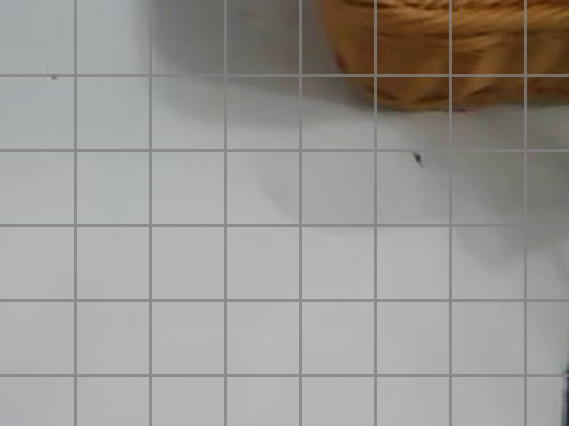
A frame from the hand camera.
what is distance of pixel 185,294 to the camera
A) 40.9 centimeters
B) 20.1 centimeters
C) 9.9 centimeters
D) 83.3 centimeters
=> A) 40.9 centimeters
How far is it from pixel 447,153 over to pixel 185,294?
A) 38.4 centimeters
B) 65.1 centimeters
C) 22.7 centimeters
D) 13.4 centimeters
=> D) 13.4 centimeters
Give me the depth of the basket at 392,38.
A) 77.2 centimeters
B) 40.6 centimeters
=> B) 40.6 centimeters
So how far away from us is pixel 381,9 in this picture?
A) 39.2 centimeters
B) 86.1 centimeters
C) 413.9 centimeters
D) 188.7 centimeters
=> A) 39.2 centimeters
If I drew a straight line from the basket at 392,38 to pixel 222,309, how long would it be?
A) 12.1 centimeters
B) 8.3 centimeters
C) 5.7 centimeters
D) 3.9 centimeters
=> A) 12.1 centimeters
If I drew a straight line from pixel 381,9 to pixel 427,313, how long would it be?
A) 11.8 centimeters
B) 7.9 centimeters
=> A) 11.8 centimeters
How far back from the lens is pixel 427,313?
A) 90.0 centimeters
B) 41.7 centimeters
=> B) 41.7 centimeters
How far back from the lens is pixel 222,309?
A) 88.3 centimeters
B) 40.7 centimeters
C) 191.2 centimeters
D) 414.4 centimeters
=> B) 40.7 centimeters
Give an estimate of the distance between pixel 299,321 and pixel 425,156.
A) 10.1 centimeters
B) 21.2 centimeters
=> A) 10.1 centimeters
